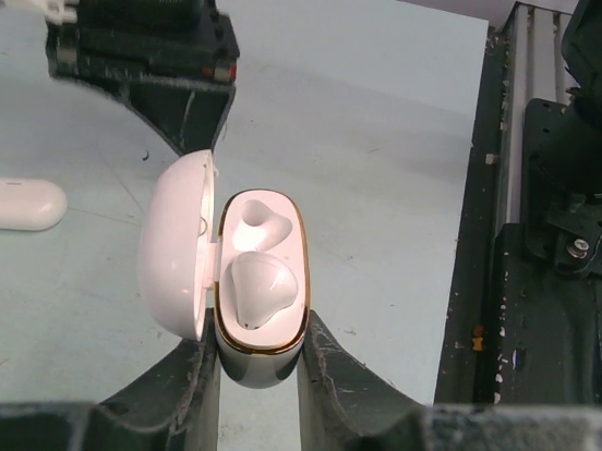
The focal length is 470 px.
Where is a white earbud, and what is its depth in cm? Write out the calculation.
Position in the image: (264, 280)
Endpoints: (261, 253), (269, 318)
Span in the image = sqrt((269 - 261)^2 + (318 - 253)^2) = 65 px
True span: about 1.5 cm
Distance = focal length * true span / span in the image = 470 * 1.5 / 65 = 10.8 cm
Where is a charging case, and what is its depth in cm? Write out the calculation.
Position in the image: (190, 261)
Endpoints: (145, 220), (308, 316)
Span in the image = sqrt((308 - 145)^2 + (316 - 220)^2) = 189 px
True span: about 4.3 cm
Distance = focal length * true span / span in the image = 470 * 4.3 / 189 = 10.7 cm
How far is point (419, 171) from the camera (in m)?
0.39
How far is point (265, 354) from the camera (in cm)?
10.4
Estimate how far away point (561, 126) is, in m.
0.35
